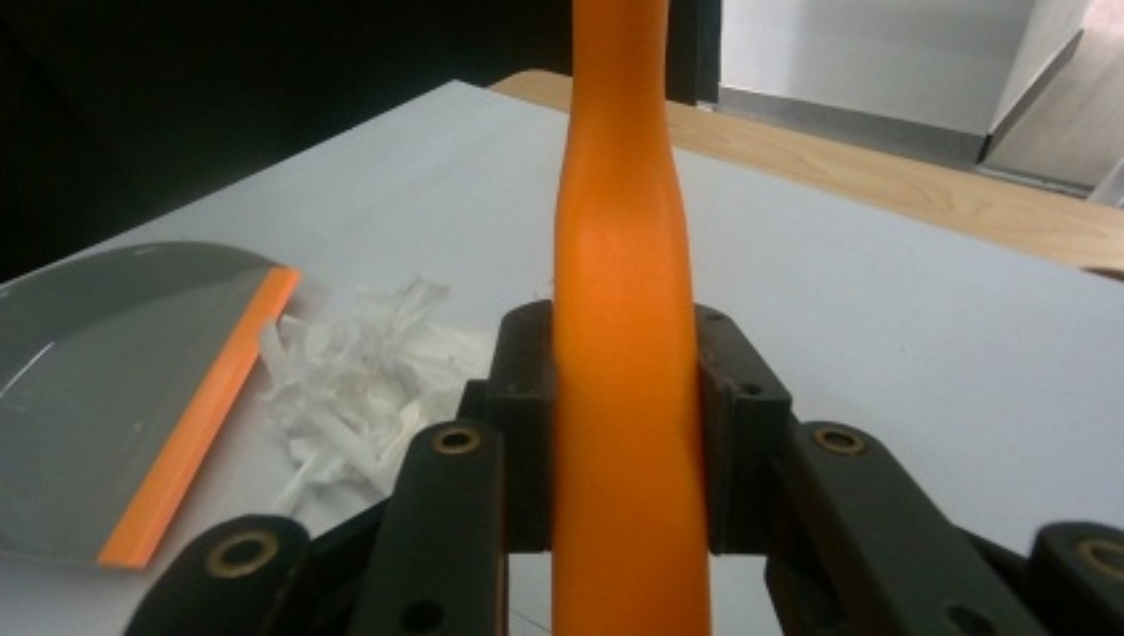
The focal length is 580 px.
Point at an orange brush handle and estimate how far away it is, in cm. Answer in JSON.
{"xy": [629, 504], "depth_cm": 7.8}
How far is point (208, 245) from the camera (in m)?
0.406
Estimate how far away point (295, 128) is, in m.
1.058
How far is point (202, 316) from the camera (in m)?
0.352
